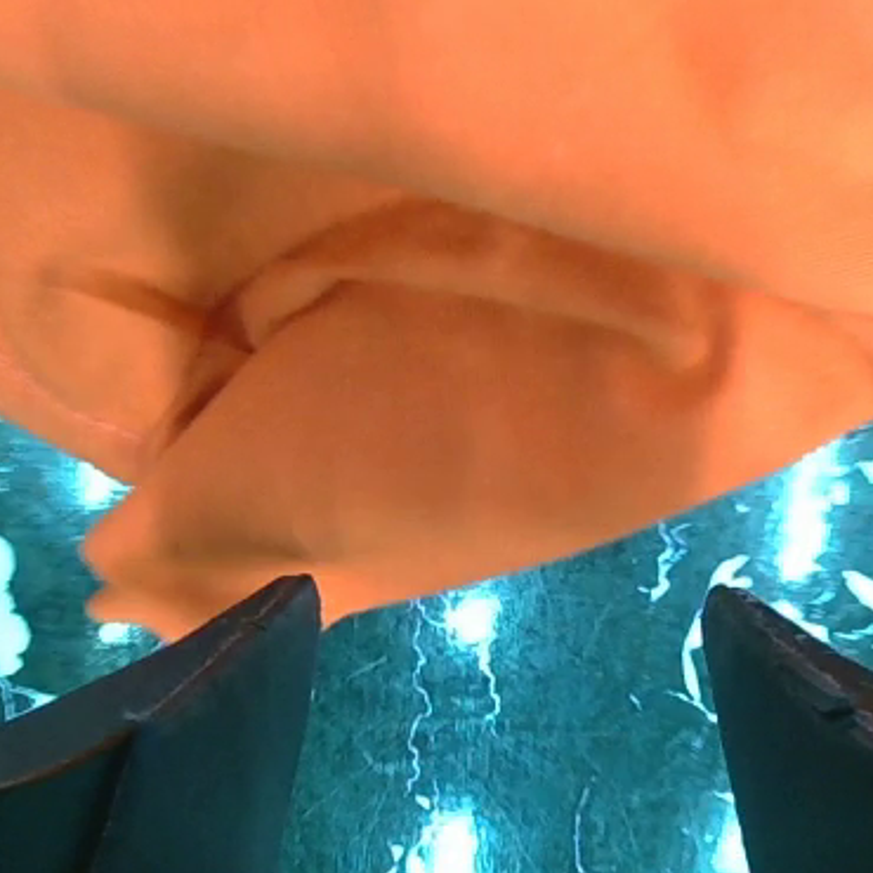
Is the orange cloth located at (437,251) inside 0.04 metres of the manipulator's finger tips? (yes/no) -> No
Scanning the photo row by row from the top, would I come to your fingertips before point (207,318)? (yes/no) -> No
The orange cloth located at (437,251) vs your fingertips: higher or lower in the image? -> Higher
